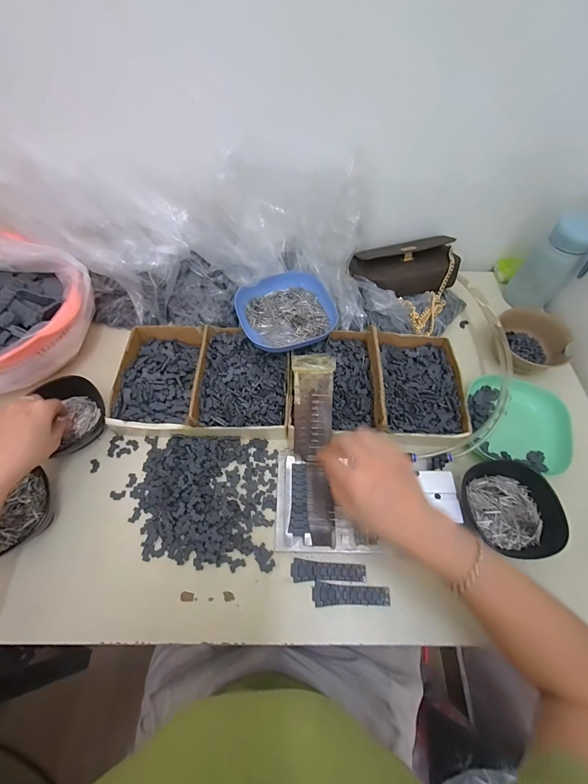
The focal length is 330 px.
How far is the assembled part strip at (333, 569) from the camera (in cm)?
38.2
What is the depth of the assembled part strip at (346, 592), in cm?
37.1
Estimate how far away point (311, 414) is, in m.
0.42
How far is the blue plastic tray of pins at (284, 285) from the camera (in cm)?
51.1
